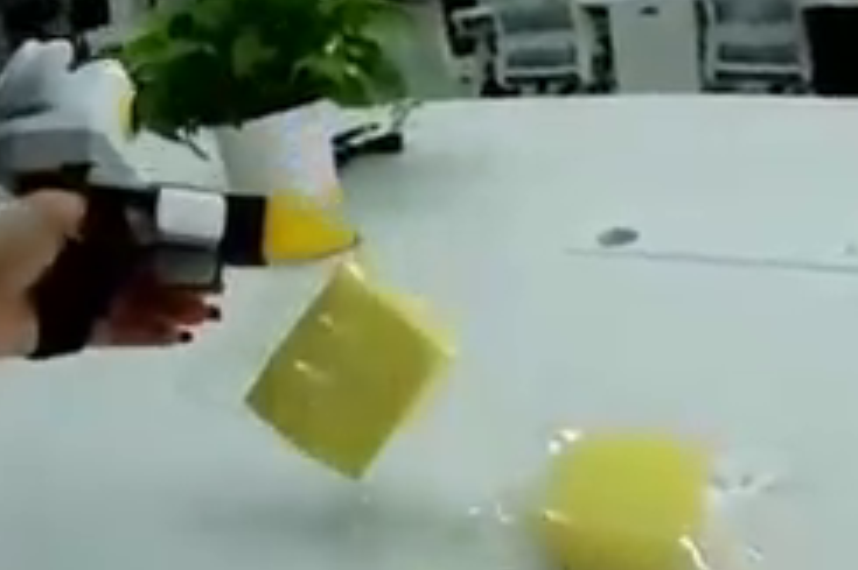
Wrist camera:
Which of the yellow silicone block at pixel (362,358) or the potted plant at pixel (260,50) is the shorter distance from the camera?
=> The yellow silicone block
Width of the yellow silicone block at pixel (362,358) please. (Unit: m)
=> 0.07m
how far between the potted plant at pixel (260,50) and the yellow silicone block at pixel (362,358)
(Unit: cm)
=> 54cm
